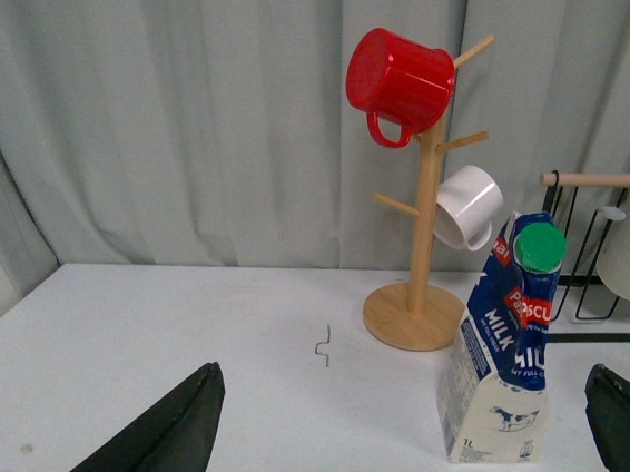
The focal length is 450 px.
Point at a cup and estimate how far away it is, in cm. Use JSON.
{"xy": [469, 197], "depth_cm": 46.3}
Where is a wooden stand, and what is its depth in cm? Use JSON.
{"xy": [414, 316], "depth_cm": 52.4}
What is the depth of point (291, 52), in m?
0.463
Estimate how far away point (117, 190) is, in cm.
56.2
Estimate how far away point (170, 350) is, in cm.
48.9
